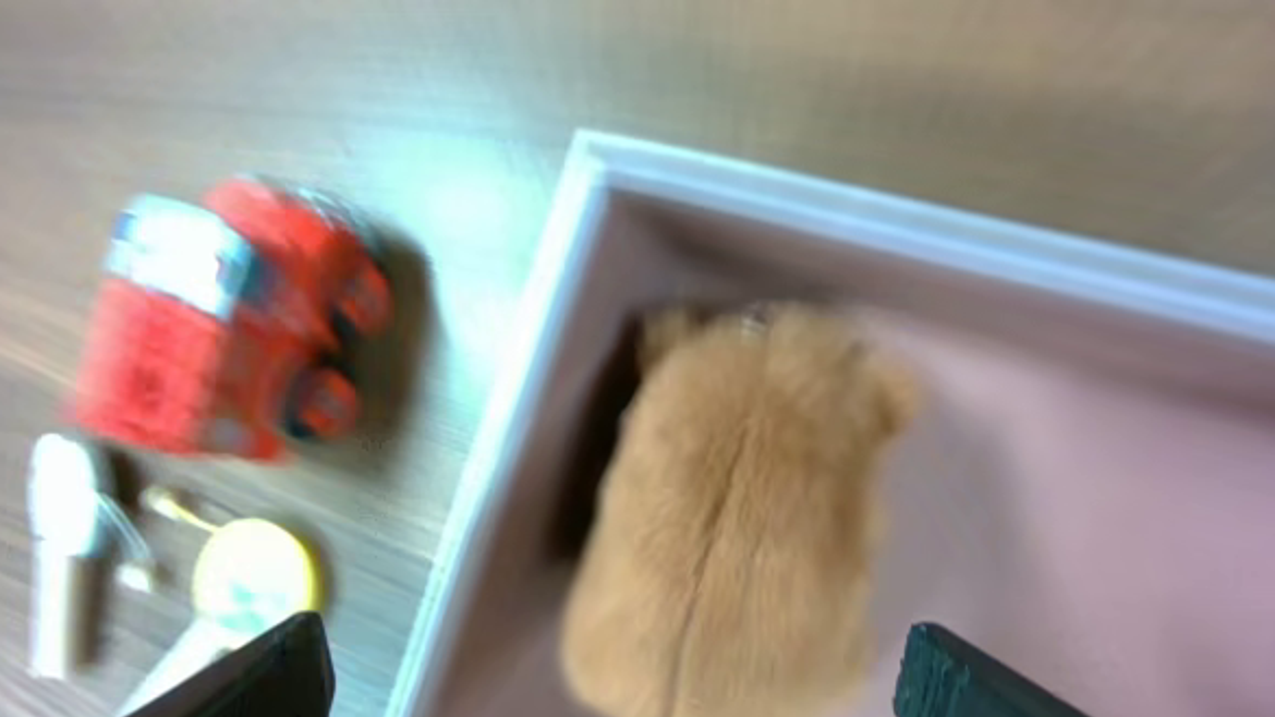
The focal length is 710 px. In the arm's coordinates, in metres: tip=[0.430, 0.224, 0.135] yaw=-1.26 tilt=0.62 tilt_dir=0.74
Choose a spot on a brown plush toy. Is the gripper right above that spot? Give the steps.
Brown plush toy: at (731, 524)
Going straight down, the gripper lands at: (697, 594)
Offset right in the picture ≈ 0.006 m
Offset up in the picture ≈ 0.014 m
Picture right, in the arm's axes = (cos(yaw), sin(yaw)) = (cos(-1.26), sin(-1.26)) = (0.306, -0.952)
Picture up, in the arm's axes = (-sin(yaw), cos(yaw)) = (0.952, 0.306)
Move = offset right · picture right + offset up · picture up = 0.006 · (0.306, -0.952) + 0.014 · (0.952, 0.306) = (0.015, -0.001) m
Target = tip + move = (0.430, 0.224) + (0.015, -0.001) = (0.445, 0.223) m
Distance to move = √(0.015² + (-0.001)²) = 0.015 m
Lined up (within 0.02 m)? 0.015 < 0.02, so yes
